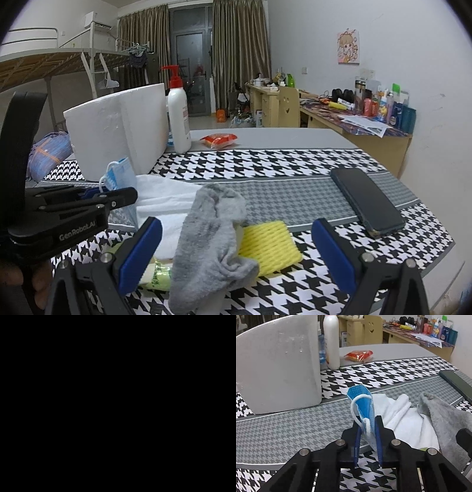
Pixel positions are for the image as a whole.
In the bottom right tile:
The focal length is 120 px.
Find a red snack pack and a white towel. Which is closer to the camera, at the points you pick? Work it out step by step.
Red snack pack: pixel (359, 355), depth ≈ 34.6 cm
White towel: pixel (401, 416), depth ≈ 17.0 cm
Depths: 17.0 < 34.6
Closer: white towel
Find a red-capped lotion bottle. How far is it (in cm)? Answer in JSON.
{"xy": [331, 336], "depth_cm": 25.7}
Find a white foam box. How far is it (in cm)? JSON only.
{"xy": [275, 363], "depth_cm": 13.1}
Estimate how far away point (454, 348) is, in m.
0.889
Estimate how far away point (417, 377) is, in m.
0.309
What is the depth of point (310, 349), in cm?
14.3
